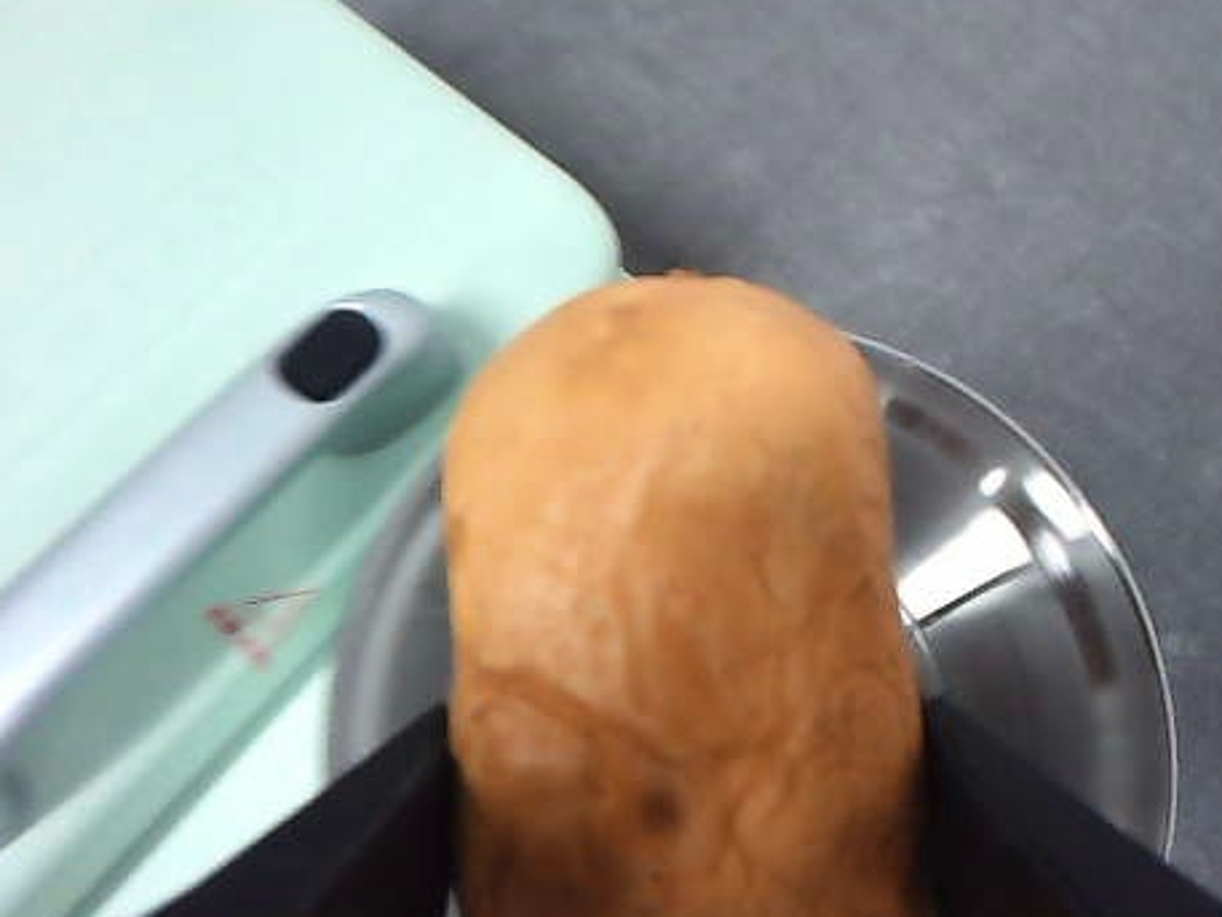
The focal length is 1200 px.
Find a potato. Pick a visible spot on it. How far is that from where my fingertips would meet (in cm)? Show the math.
Where the fingertips would meet: pixel (694, 745), depth ~ 12.3 cm
Potato: pixel (683, 707), depth ~ 10.7 cm
Ahead = object depth - fingertip depth = 10.7 - 12.3 = -1.6 cm
Right of the fingertips ~ -0.1 cm
Down from the fingertips ~ -0.7 cm
Distance = sqrt(ahead**2 + right**2 + down**2) = sqrt((-1.6)**2 + (-0.1)**2 + (-0.7)**2) = 1.7 cm
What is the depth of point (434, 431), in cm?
28.4
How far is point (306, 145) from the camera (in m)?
0.303
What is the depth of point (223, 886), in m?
0.086
